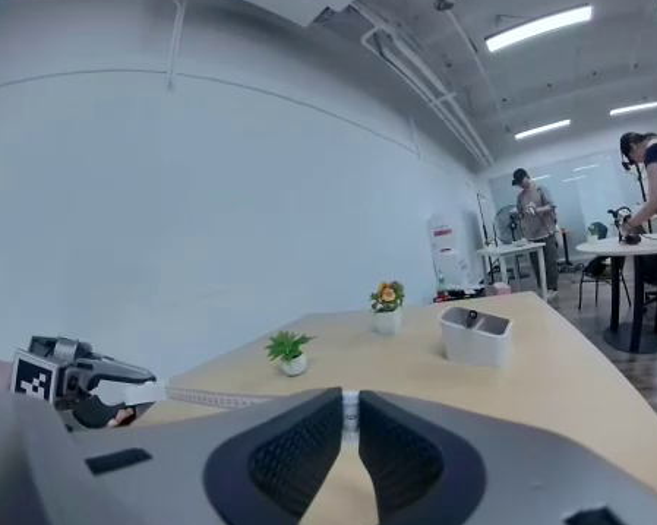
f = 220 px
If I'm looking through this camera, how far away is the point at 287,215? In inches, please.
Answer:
49.8
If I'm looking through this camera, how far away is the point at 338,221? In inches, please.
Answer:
59.8
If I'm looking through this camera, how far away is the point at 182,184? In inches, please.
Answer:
36.1
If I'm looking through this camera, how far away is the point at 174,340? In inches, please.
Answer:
31.4
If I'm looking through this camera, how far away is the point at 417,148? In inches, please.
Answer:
107.7
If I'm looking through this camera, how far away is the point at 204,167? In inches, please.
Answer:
39.1
